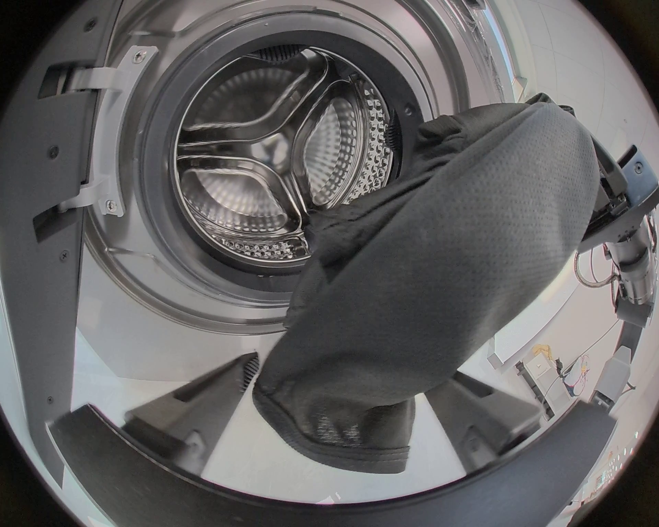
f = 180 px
### How far from the camera would you say the point at <192, 300> is?
Around 6.9 inches

### How far from the camera would you say the point at <226, 124> is?
Around 10.9 inches

### How far from the camera would you say the point at <225, 211> is?
Around 15.3 inches

### How far from the camera would you say the point at <308, 180> is?
Around 17.6 inches

### How far from the camera would you say the point at <182, 321> is?
Around 7.1 inches

### How far from the camera would you say the point at <411, 134> is?
Around 7.3 inches

